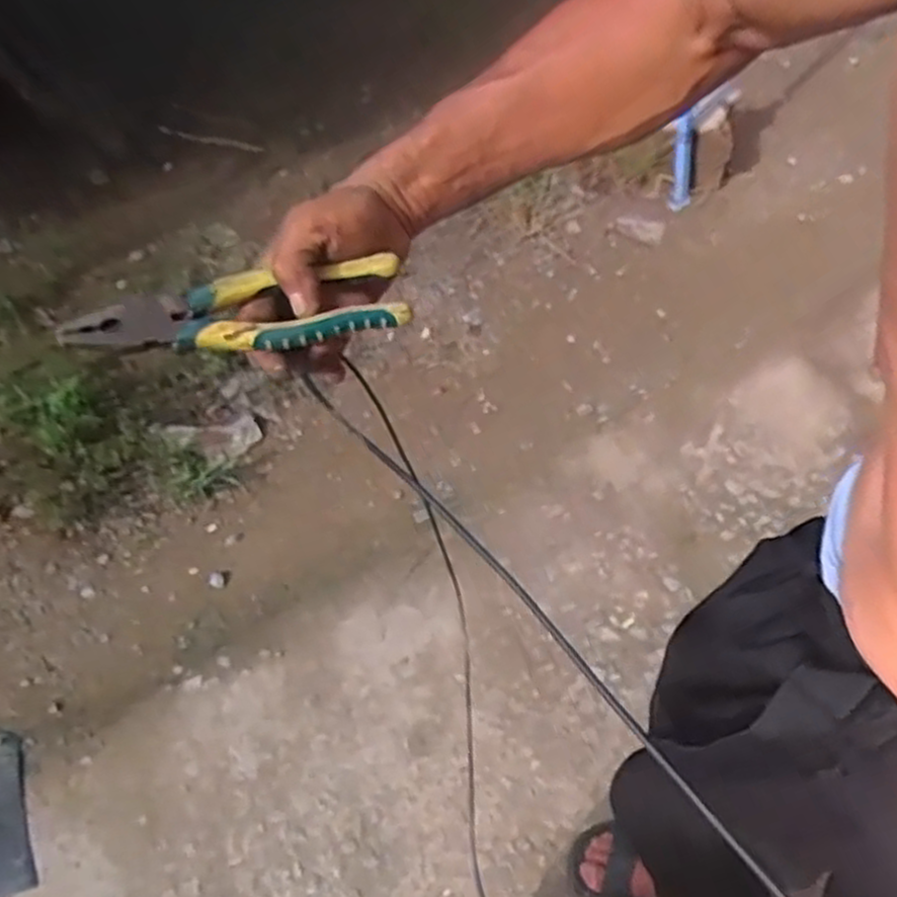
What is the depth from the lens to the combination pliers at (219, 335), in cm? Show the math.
Opposite edges: (61, 344), (402, 304)
Physical span across the view: about 20.3 cm
Span in the image = sqrt((402 - 61)^2 + (344 - 304)^2) = 343 px
Focal length: about 790 px
Distance = focal length * physical span / span in the image = 790 * 20.3 / 343 = 46.8 cm
